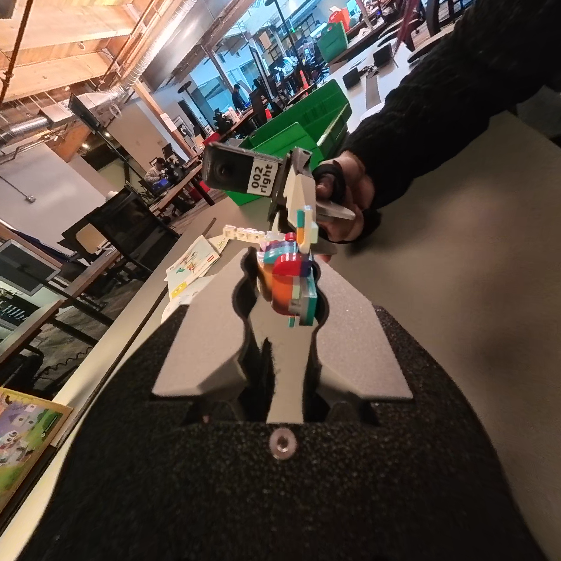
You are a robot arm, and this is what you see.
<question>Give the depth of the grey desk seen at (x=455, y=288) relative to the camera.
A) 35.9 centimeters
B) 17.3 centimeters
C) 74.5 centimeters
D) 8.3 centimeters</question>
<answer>B</answer>
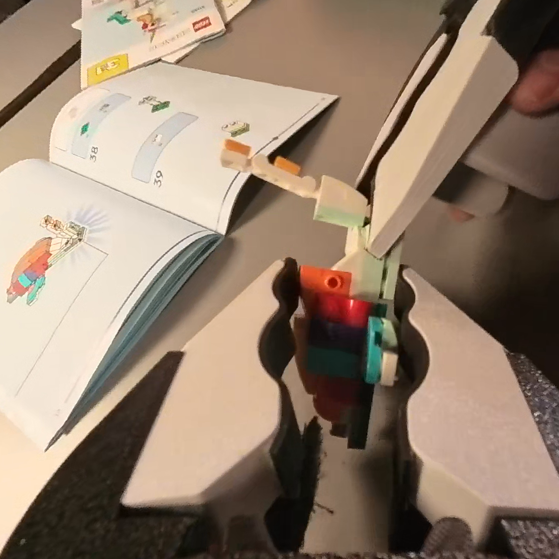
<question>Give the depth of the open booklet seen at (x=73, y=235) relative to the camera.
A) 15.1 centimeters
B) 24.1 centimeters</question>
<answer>B</answer>
